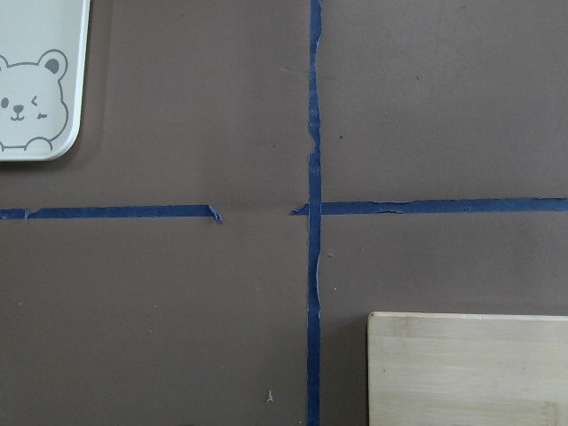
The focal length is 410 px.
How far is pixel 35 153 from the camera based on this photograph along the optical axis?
0.39 meters

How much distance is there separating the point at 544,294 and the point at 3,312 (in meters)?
0.46

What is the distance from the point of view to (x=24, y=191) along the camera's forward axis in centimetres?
39.0

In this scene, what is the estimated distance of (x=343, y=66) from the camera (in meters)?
0.34

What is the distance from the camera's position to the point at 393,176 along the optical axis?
321 millimetres

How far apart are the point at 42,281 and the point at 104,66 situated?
0.684 feet

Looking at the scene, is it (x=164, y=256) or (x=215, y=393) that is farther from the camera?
(x=164, y=256)

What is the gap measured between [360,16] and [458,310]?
0.808ft

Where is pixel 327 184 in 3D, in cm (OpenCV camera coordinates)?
(3.5, -2.2, 33.1)

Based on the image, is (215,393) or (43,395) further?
(43,395)

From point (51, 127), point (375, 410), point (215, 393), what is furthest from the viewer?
point (51, 127)

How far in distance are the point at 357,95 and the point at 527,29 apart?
5.37 inches

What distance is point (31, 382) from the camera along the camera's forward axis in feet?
1.20

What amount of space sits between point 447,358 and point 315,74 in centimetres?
24.1

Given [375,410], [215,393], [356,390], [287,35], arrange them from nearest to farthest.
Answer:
[375,410], [356,390], [215,393], [287,35]

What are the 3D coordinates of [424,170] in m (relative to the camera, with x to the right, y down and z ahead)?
(0.108, -0.032, 0.317)

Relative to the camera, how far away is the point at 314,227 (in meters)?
0.33

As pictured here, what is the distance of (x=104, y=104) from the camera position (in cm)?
38.2

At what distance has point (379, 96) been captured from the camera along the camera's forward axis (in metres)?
0.33

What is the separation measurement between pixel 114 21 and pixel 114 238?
207mm

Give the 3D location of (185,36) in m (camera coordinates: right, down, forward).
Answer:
(-0.091, -0.159, 0.373)

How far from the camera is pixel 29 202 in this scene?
387 mm

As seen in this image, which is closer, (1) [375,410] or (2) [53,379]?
(1) [375,410]
